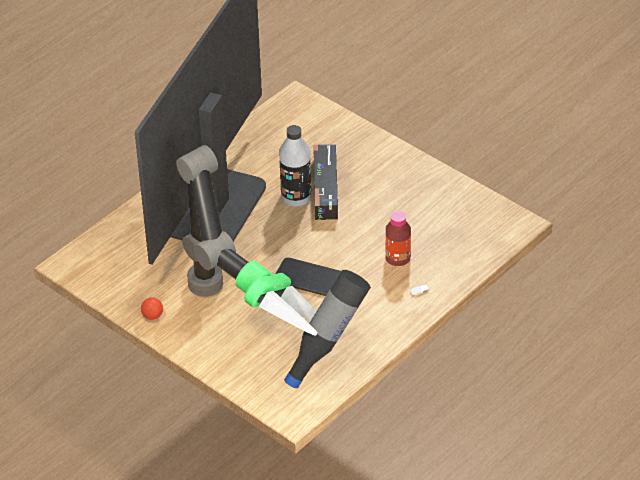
### How far is the bottle at column 295, row 168 from where the picture was taken? No need to be exact.
About 4.1 meters.

### Compute the depth of the monitor at column 199, row 119 in camera coordinates. No need to be exact.
About 4.0 meters.

### Give me the range from the camera to the ball at column 151, row 308. No need to be exact.
About 3.9 meters.

